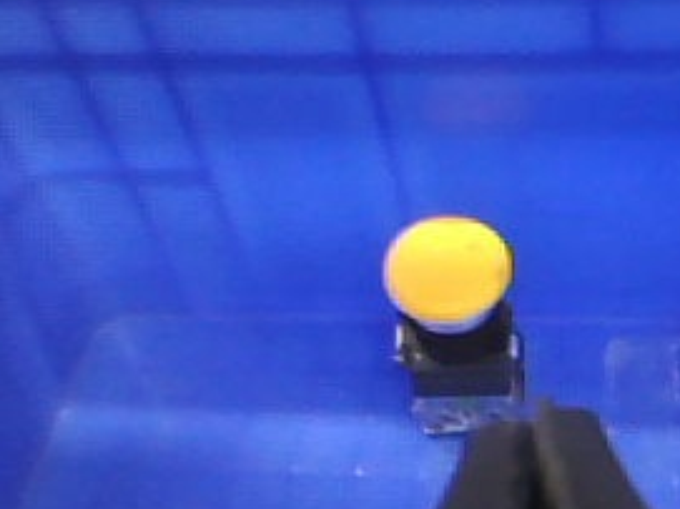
Report the depth value at the surface at (412, 272). Measure in inches. Digits only.
14

Say the depth of the yellow button seen at (450, 279). Measure in inches. Digits only.
14

Work out how far the surface at (327, 159) is from the camera's viewpoint. Measure in inches. Digits only.
15

Which has the lower depth value, the surface at (610, 151) or the surface at (212, 465)?
surface at (610, 151)

What's the distance to the surface at (345, 149) from the camera position in inches? Digits only.
15

Distance from camera: which is greater, the surface at (600, 18) or the surface at (254, 485)?
surface at (254, 485)

Roughly how far is the surface at (327, 159) from the surface at (610, 151) in the actual scene in inches? Digits only.
3

